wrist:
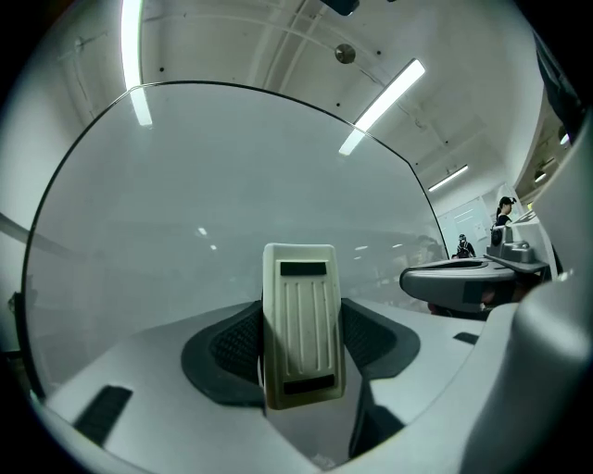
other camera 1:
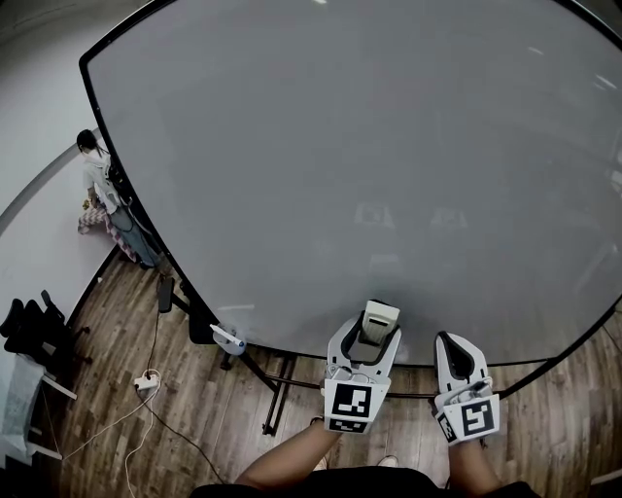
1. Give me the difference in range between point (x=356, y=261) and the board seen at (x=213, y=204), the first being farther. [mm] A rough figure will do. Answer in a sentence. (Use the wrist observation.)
Point (x=356, y=261) sits deeper in the scene than the board seen at (x=213, y=204), by 55 millimetres.
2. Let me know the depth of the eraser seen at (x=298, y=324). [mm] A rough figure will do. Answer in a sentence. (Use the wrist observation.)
Relative to the camera, the eraser seen at (x=298, y=324) sits at a depth of 78 millimetres.
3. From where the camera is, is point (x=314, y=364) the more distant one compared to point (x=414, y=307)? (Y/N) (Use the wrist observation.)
N
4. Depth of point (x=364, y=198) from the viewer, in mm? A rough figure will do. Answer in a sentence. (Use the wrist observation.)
The camera is separated from point (x=364, y=198) by 275 millimetres.
